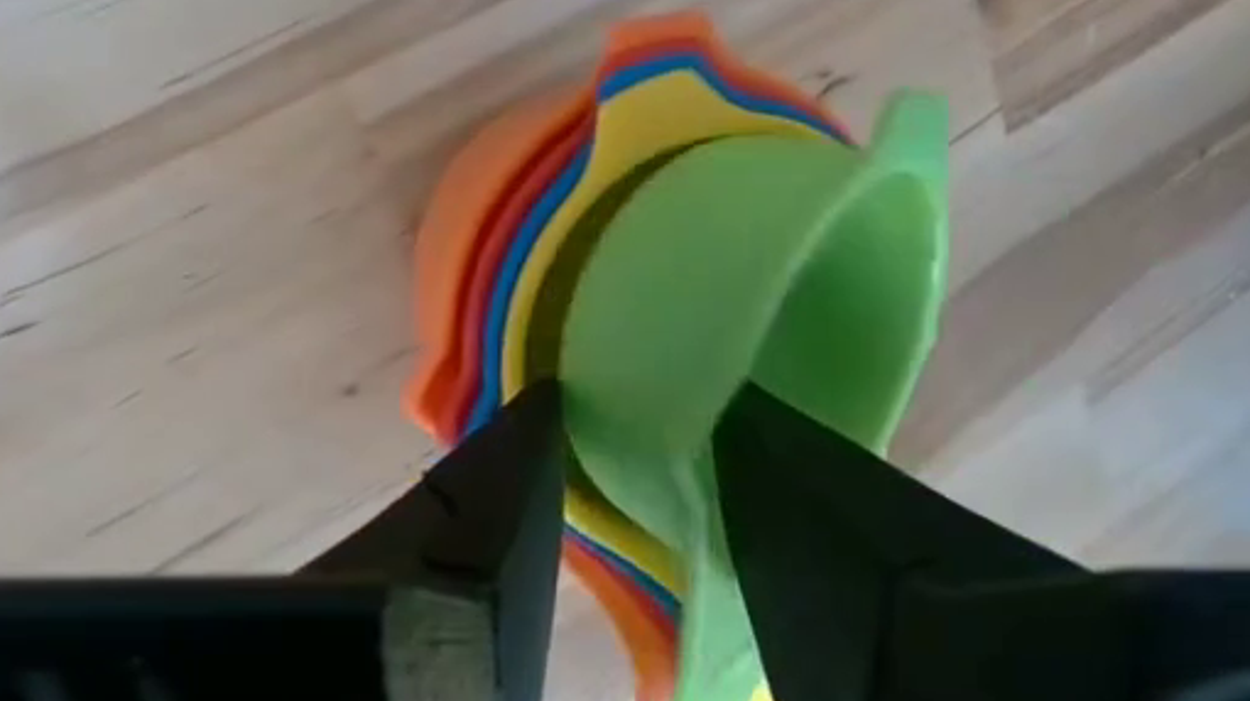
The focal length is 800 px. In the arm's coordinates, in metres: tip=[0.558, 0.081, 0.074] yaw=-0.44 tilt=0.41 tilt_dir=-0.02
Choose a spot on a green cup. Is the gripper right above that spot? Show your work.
Green cup: pixel (756, 310)
Where the gripper would land: (647, 410)
Error right in the picture ≈ 0.006 m
Error up in the picture ≈ 0.018 m
Picture right, in the arm's axes = (cos(yaw), sin(yaw)) = (cos(-0.44), sin(-0.44)) = (0.905, -0.426)
Picture up, in the arm's axes = (-sin(yaw), cos(yaw)) = (0.426, 0.905)
Move = error right · picture right + error up · picture up = 0.006 · (0.905, -0.426) + 0.018 · (0.426, 0.905) = (0.013, 0.014) m
Target = tip + move = (0.558, 0.081) + (0.013, 0.014) = (0.571, 0.095) m
Distance to move = √(0.013² + 0.014²) = 0.019 m
Lined up (within 0.02 m)? 0.019 < 0.02, so yes
